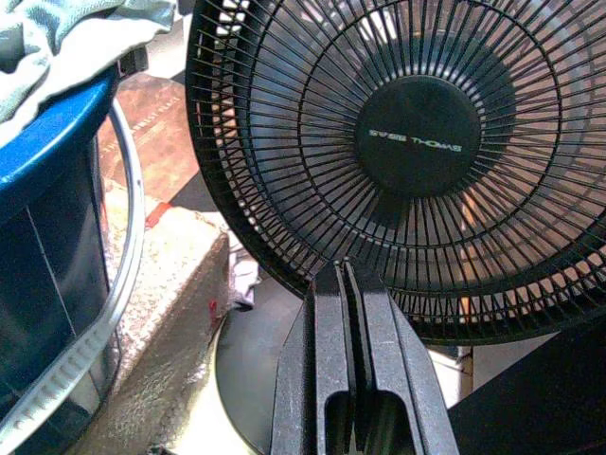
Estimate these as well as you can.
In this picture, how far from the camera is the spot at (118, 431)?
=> 37.7 centimetres
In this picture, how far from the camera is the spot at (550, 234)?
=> 24.7 centimetres
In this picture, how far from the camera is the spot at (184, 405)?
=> 53.3 centimetres
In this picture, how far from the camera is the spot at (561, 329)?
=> 25.3 centimetres
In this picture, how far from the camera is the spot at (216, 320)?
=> 59.4 centimetres
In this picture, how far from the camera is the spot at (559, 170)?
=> 22.8 centimetres
